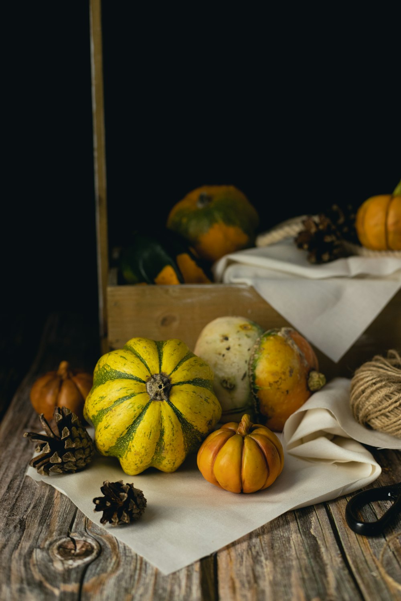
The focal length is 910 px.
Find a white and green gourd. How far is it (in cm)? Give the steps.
Location: (229, 361)
Opposite edges: (226, 317), (234, 420)
Apparent span = sqrt((234 - 226)^2 + (420 - 317)^2) = 103 px
True span ≈ 10.8 cm
Depth = focal length * true span / apparent span = 910 * 10.8 / 103 = 95.4 cm
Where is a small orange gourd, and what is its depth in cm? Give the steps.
Location: (241, 456)
Opposite edges: (197, 459), (283, 454)
Apparent span = sqrt((283 - 197)^2 + (459 - 454)^2) = 86 px
True span ≈ 7.7 cm
Depth = focal length * true span / apparent span = 910 * 7.7 / 86 = 81.5 cm
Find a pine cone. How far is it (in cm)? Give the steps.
Location: (62, 444)
Opposite edges: (46, 474), (75, 415)
Apparent span = sqrt((75 - 46)^2 + (474 - 415)^2) = 66 px
True span ≈ 6.2 cm
Depth = focal length * true span / apparent span = 910 * 6.2 / 66 = 85.5 cm
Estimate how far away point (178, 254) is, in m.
1.09
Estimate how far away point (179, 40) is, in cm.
123.0
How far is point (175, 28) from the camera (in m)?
1.22
